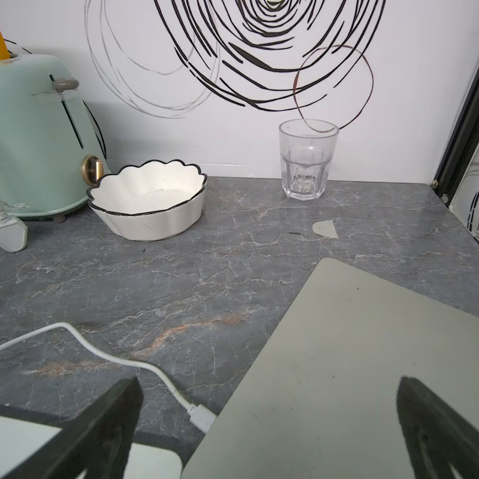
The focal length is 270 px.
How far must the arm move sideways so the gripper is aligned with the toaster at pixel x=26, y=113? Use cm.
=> Left 25.9 centimetres
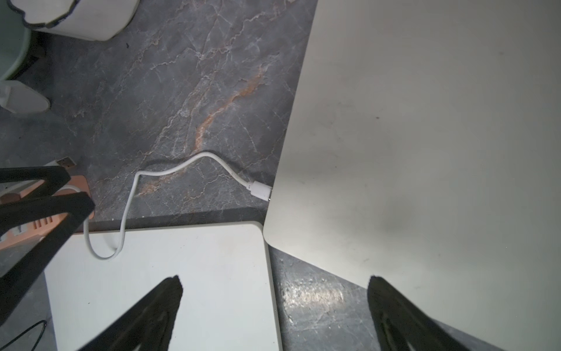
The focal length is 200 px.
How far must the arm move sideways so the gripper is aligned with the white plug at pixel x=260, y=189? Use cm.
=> Left 1.3 centimetres
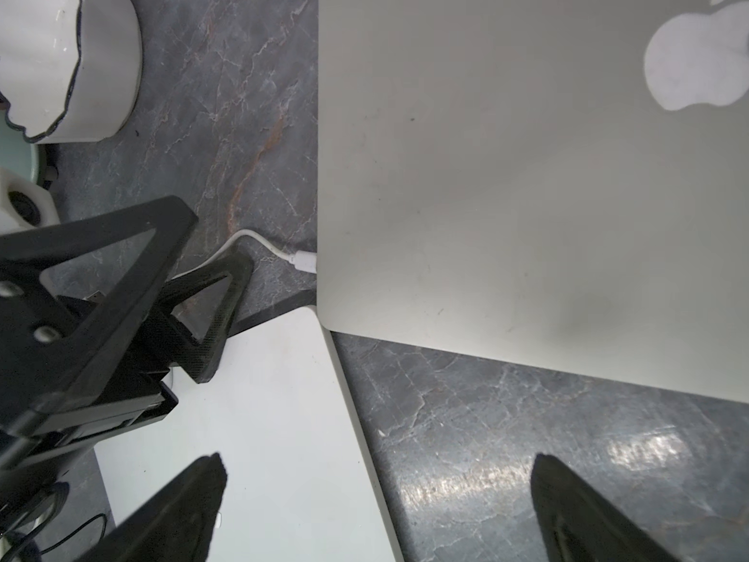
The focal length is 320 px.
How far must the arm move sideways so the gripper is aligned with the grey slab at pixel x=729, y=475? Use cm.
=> Right 13.3 centimetres
